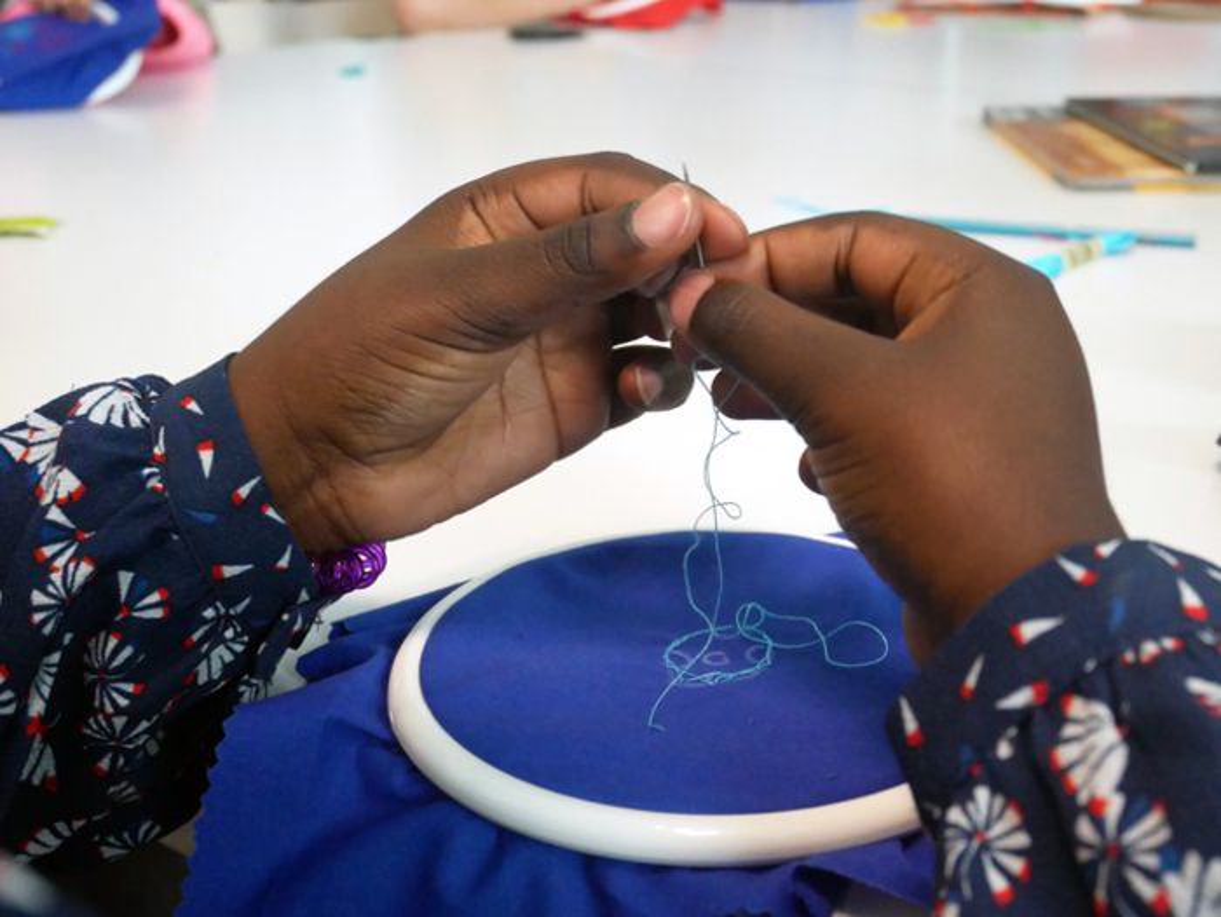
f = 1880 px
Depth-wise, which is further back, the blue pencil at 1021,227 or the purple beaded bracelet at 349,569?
The blue pencil
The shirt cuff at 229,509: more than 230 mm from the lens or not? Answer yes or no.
Yes
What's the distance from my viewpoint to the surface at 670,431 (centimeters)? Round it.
69 cm
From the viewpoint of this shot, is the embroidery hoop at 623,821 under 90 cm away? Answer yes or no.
Yes
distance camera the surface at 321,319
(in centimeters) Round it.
56 cm
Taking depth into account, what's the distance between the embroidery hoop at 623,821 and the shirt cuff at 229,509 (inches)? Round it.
6 in
